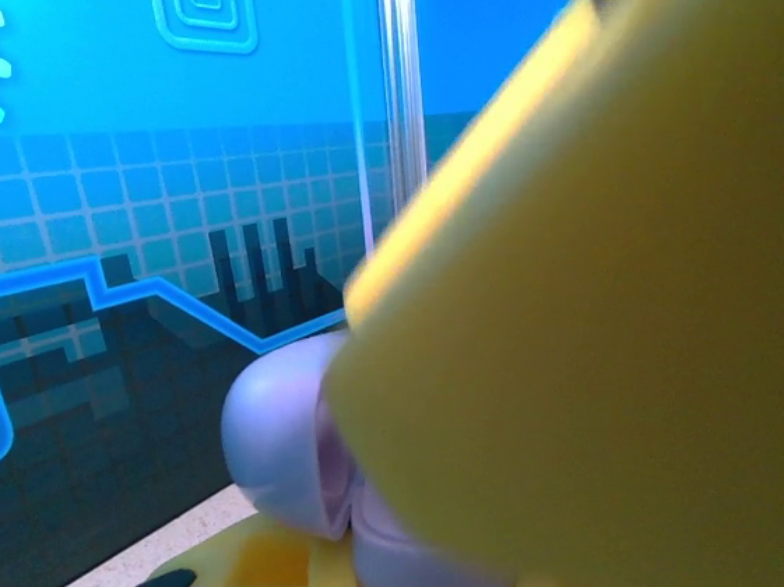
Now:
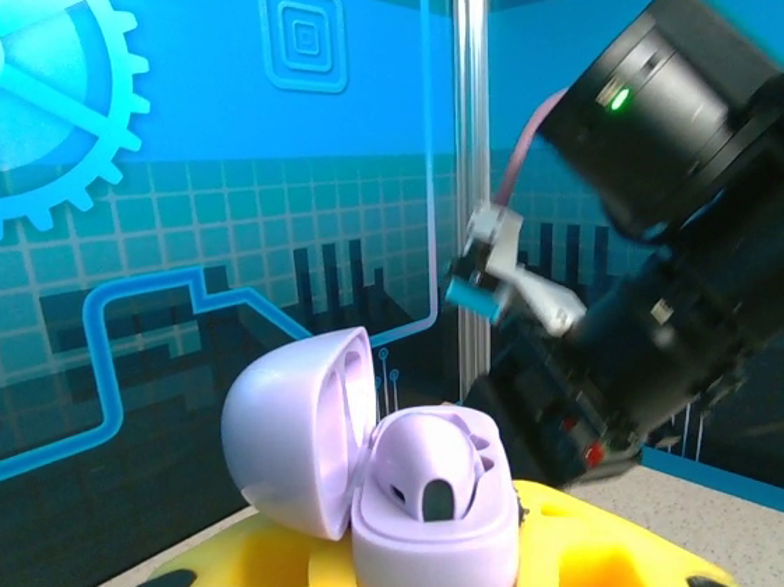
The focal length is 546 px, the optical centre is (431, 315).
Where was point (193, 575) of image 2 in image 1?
on the gripper
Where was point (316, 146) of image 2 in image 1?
[226, 114]
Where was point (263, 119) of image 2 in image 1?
[159, 85]
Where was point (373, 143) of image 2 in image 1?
[293, 110]
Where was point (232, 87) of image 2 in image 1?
[117, 47]
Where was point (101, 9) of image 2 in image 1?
out of view
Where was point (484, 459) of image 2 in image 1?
moved
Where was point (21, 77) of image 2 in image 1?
out of view
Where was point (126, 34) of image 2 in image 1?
out of view
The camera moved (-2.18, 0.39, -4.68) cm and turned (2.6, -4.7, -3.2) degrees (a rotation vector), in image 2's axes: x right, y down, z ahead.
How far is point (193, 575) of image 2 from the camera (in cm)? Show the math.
Same point in image 1: it moves with the camera, so can't triangulate
Depth by eye ≈ 6.1 cm
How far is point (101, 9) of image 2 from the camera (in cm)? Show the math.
Same point in image 1: out of view, so can't triangulate
Depth by eye ≈ 47.2 cm
